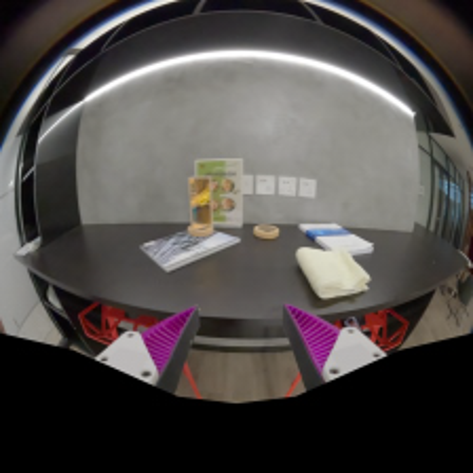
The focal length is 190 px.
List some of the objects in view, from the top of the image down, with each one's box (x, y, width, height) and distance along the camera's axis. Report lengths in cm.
- green and white poster: [194, 158, 49, 70]; 82.0 cm
- wooden stand card holder: [188, 177, 25, 59]; 66.5 cm
- round wooden coaster: [253, 224, 26, 15]; 76.8 cm
- round wooden coaster: [188, 224, 25, 12]; 69.3 cm
- blue and white book: [300, 224, 74, 32]; 67.4 cm
- gray magazine: [139, 232, 102, 40]; 58.0 cm
- cream folded cloth: [296, 247, 76, 53]; 40.3 cm
- red metal stool: [78, 302, 125, 97]; 53.0 cm

